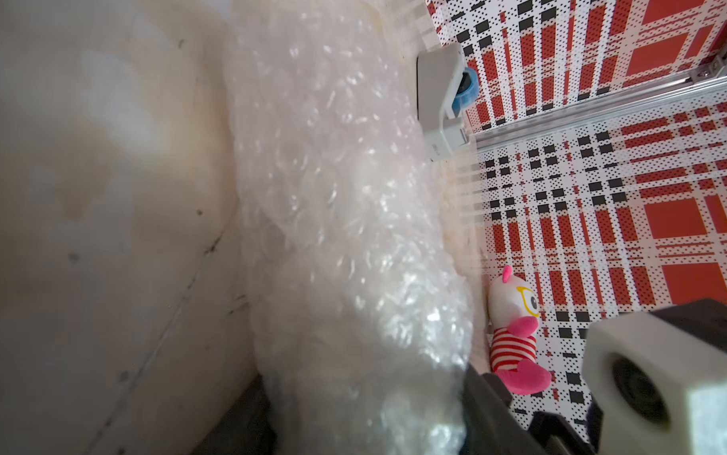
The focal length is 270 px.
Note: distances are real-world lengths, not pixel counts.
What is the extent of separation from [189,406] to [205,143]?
7.1 cm

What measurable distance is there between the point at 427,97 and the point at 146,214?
28.7 cm

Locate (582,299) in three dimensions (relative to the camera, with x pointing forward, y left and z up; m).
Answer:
(0.566, -0.463, -0.141)

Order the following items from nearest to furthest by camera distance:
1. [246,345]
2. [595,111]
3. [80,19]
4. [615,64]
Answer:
[80,19], [246,345], [615,64], [595,111]

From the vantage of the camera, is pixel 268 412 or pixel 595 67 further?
pixel 595 67

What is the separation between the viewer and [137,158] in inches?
2.72

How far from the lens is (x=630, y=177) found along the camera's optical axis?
562mm

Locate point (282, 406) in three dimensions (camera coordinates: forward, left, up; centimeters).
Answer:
(7.4, 2.2, -4.6)

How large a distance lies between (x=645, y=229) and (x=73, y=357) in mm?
779

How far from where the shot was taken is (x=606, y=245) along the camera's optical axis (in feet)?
1.824

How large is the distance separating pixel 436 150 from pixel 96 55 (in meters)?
0.271

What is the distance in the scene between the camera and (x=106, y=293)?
6.2cm

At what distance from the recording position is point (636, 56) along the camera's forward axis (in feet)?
1.616

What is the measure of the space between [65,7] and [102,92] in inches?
0.68

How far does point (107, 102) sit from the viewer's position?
0.065 meters

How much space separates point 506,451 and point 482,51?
0.622 m

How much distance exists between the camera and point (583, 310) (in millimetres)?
563

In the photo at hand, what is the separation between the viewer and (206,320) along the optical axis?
8.1 centimetres

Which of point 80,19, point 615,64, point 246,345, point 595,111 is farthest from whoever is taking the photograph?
point 595,111

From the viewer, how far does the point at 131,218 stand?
0.220 ft

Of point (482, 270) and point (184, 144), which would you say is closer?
point (184, 144)

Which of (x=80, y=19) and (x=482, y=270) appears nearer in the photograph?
(x=80, y=19)

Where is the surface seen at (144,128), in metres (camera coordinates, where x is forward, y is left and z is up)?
(0.071, 0.058, 0.025)
